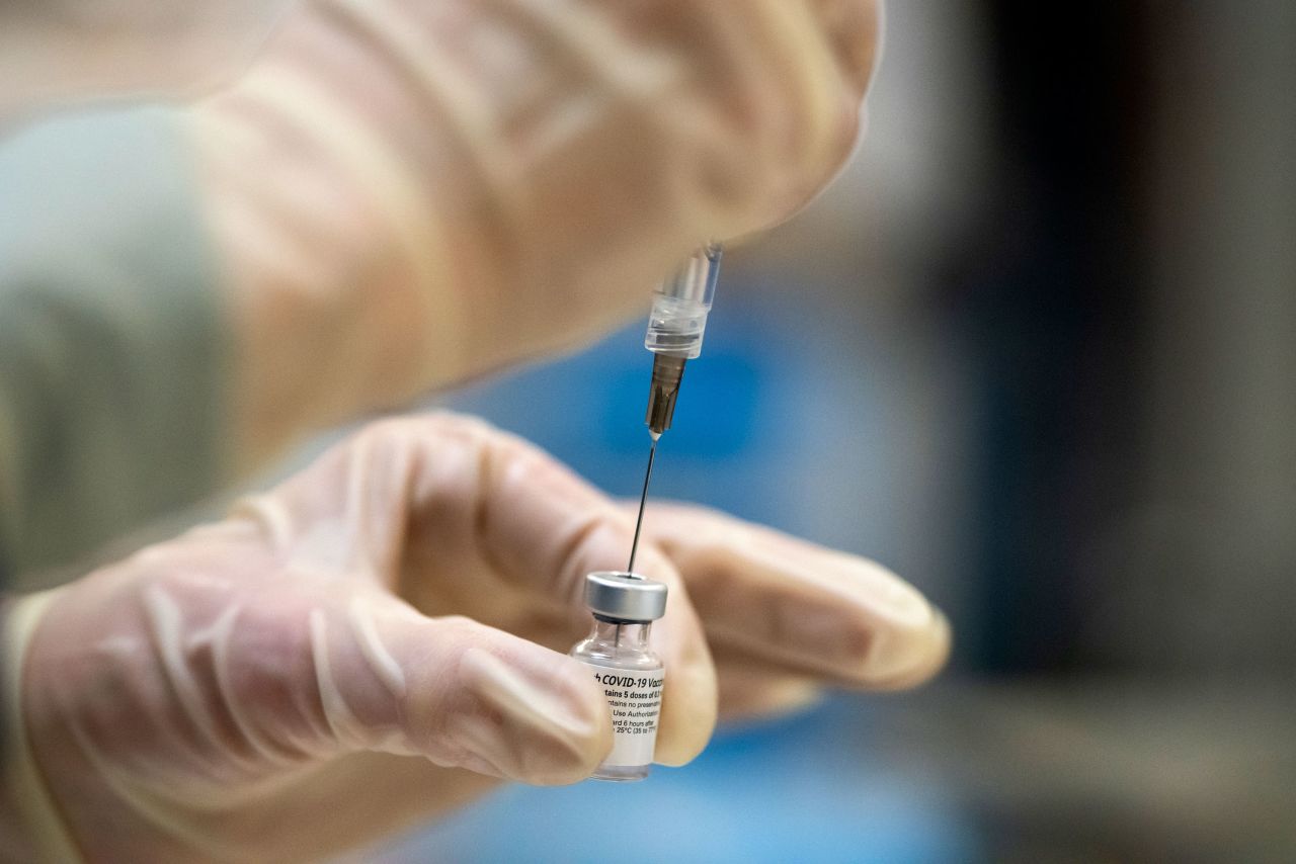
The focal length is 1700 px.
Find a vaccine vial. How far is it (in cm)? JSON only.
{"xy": [626, 665], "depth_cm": 26.8}
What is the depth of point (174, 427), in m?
0.217
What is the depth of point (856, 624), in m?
0.325
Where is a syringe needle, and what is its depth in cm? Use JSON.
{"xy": [642, 505], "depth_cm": 28.8}
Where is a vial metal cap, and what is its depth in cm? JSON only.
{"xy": [625, 596], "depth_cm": 27.0}
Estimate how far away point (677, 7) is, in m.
0.231
